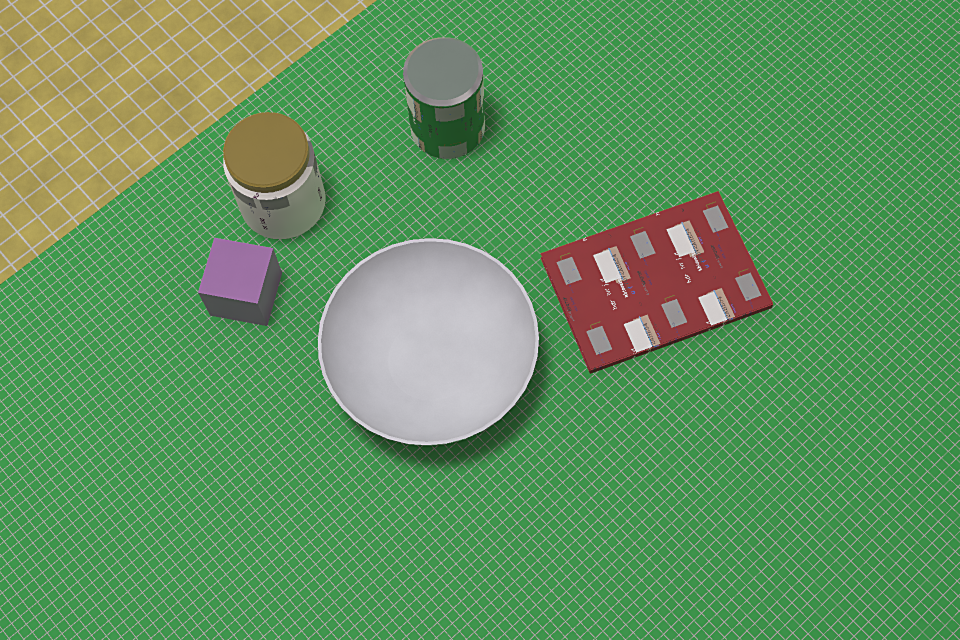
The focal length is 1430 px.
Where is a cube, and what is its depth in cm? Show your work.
Position in the image: (240, 281)
Opposite edges: (232, 319), (247, 244)
Size in the image = sqrt((247 - 232)^2 + (319 - 244)^2) = 76 px
Physical size ≈ 7.5 cm
Distance from the camera = focal length * physical size / size in the image = 1430 * 7.5 / 76 = 141.1 cm
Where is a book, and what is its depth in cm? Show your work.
Position in the image: (655, 281)
Opposite edges: (564, 314), (746, 248)
Size in the image = sqrt((746 - 564)^2 + (314 - 248)^2) = 194 px
Physical size ≈ 18.6 cm
Distance from the camera = focal length * physical size / size in the image = 1430 * 18.6 / 194 = 137.1 cm
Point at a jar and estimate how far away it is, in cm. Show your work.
Position in the image: (274, 175)
Opposite edges: (251, 115), (298, 234)
Size in the image = sqrt((298 - 251)^2 + (234 - 115)^2) = 128 px
Physical size ≈ 12.5 cm
Distance from the camera = focal length * physical size / size in the image = 1430 * 12.5 / 128 = 139.6 cm
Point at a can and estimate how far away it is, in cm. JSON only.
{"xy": [445, 97], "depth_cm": 130.6}
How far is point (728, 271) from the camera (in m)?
1.344
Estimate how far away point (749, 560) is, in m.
1.253
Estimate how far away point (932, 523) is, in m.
1.261
